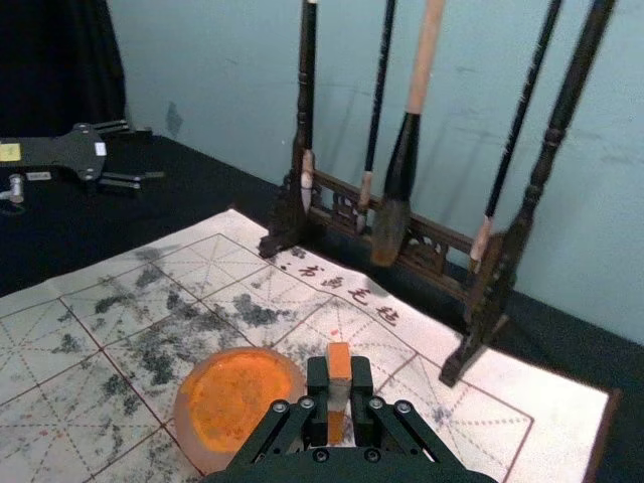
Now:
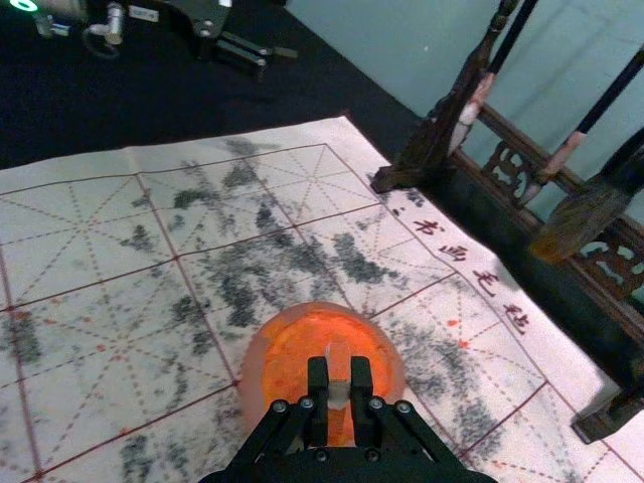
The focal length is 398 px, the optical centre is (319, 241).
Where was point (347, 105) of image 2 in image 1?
[233, 199]
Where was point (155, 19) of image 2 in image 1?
[49, 177]
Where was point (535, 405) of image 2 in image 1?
[408, 371]
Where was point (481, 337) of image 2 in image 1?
[358, 335]
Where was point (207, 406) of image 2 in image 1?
[141, 449]
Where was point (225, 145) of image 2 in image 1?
[134, 256]
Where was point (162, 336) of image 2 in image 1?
[96, 409]
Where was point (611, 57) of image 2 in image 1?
[394, 118]
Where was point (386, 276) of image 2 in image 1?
[280, 315]
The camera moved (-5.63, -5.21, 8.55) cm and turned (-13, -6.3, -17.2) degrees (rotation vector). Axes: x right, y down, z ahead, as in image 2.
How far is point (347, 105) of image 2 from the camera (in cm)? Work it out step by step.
In image 1: (233, 199)
Lens distortion: small
With the camera's turn undone = (233, 199) rotated by (13, 6.3, 17.2) degrees = (305, 88)
Parallax in x = 305 − 347 = -42 px
Pixels from centre = 305 − 319 = -14 px
Depth = (focal length × move right − pixels from centre × move ahead) ÷ parallax = (398 × (-5.63) − (-14) × 8.55) ÷ (-42) = (-2240.74 − (-119.7)) ÷ (-42) = -2121.04 ÷ (-42) = 50.5 cm
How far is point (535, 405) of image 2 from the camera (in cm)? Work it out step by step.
In image 1: (408, 371)
Lens distortion: small
With the camera's turn undone = (408, 371) rotated by (13, 6.3, 17.2) degrees = (420, 306)
Parallax in x = 420 − 535 = -115 px
Pixels from centre = 420 − 319 = 101 px
Depth = (focal length × move right − pixels from centre × move ahead) ÷ parallax = (398 × (-5.63) − 101 × 8.55) ÷ (-115) = (-2240.74 − 863.55) ÷ (-115) = -3104.29 ÷ (-115) = 27.0 cm
